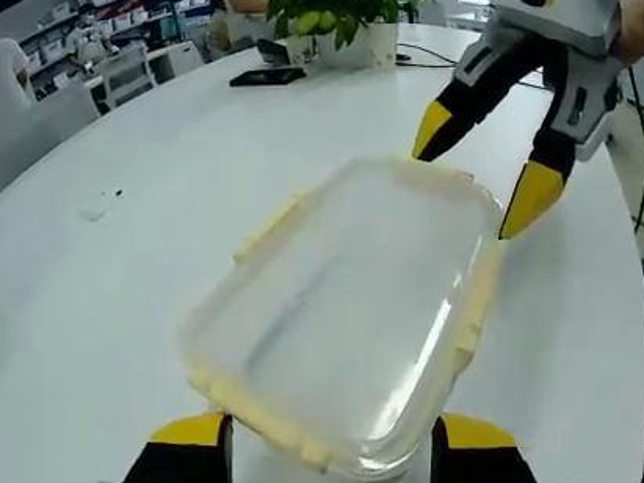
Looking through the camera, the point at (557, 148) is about 13.7 centimetres away.
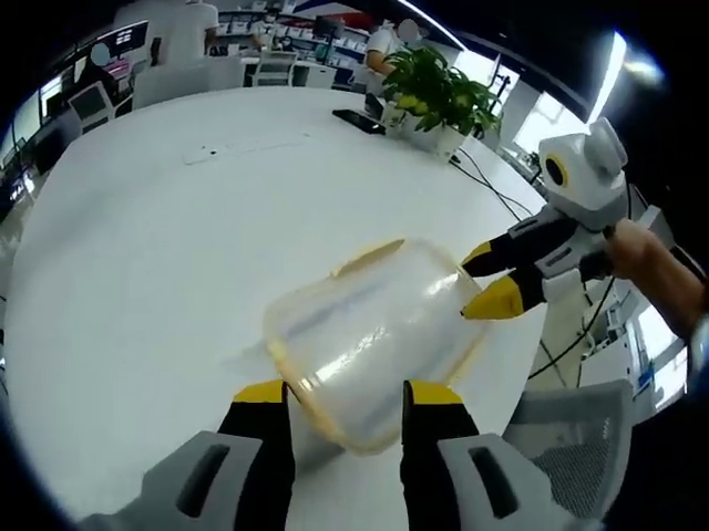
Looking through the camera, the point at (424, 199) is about 41.0 centimetres away.
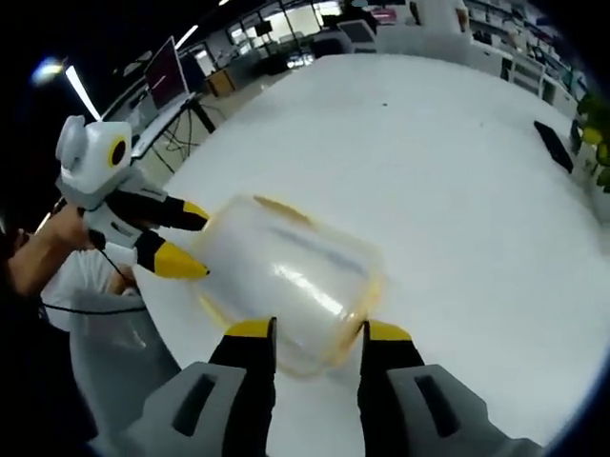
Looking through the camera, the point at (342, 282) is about 19.8 centimetres away.
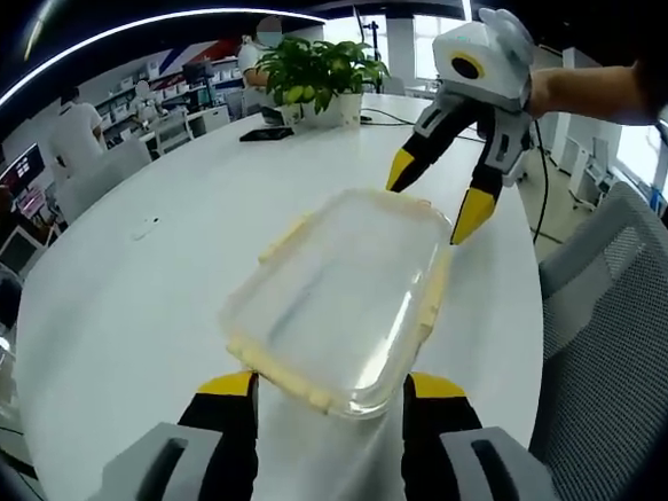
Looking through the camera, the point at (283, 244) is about 16.7 centimetres away.
